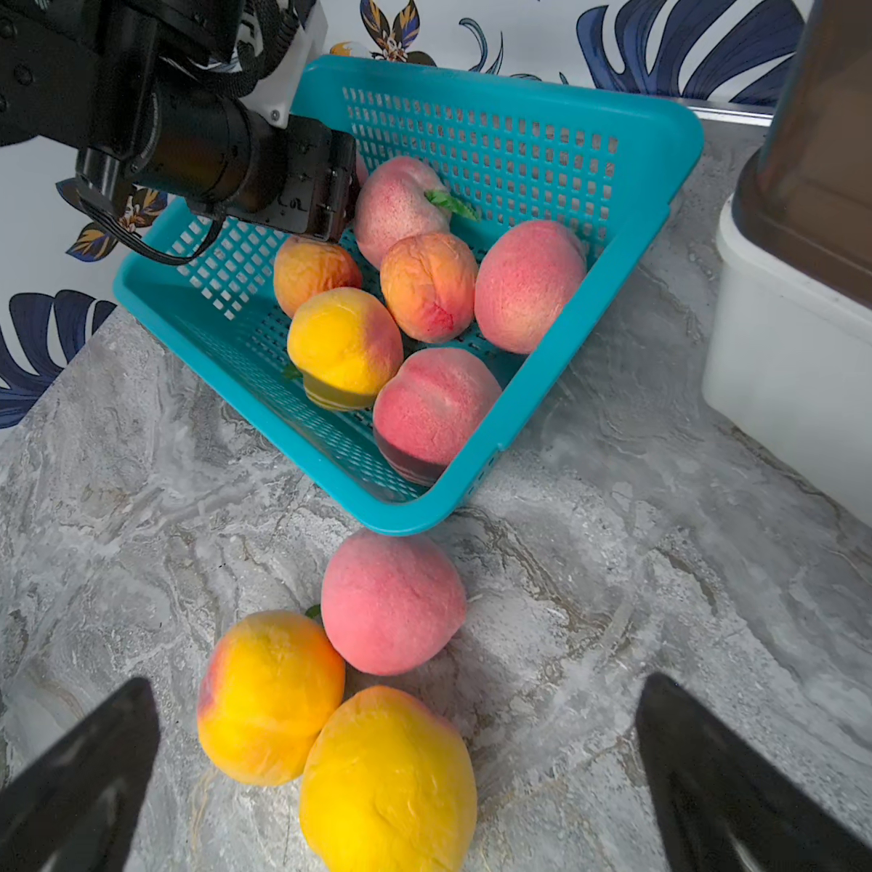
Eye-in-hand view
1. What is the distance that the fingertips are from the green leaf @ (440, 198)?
roughly 13.6 in
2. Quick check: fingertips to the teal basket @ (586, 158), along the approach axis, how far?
roughly 11.0 in
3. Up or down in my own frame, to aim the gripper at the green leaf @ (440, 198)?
up
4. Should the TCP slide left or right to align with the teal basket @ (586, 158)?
right
